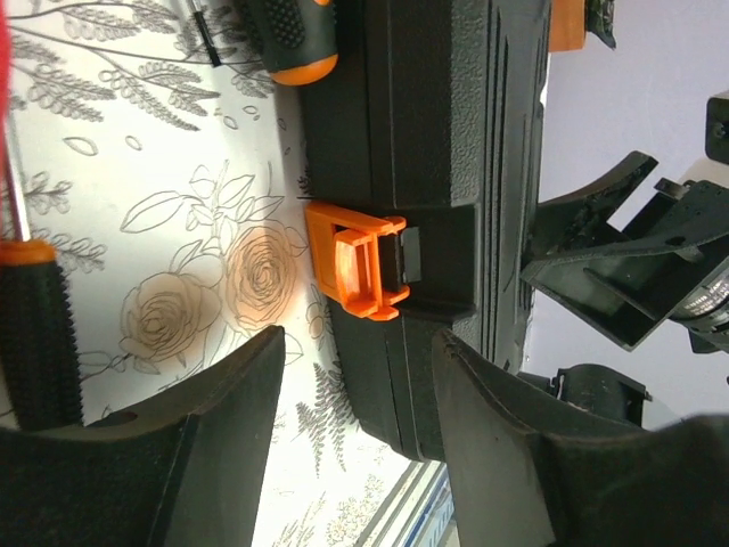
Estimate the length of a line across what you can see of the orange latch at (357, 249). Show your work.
Physical size: about 3.7 cm
Opposite edges: (355, 212), (361, 317)
Apparent size = sqrt((361 - 355)^2 + (317 - 212)^2) = 105 px
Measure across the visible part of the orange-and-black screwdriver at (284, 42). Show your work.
Physical size: about 2.4 cm
Opposite edges: (252, 42), (335, 42)
Apparent size = 335 - 252 = 83 px
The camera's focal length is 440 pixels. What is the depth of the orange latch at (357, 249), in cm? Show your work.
Depth = focal length * physical size / apparent size = 440 * 3.7 / 105 = 15.5 cm
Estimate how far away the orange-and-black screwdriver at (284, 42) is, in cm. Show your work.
Depth = focal length * physical size / apparent size = 440 * 2.4 / 83 = 12.7 cm
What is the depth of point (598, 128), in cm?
64.2
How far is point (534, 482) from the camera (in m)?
0.061
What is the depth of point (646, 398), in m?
0.439
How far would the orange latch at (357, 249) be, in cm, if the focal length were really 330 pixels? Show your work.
Depth = focal length * physical size / apparent size = 330 * 3.7 / 105 = 11.6 cm
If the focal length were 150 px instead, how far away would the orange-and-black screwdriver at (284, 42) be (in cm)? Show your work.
Depth = focal length * physical size / apparent size = 150 * 2.4 / 83 = 4.3 cm
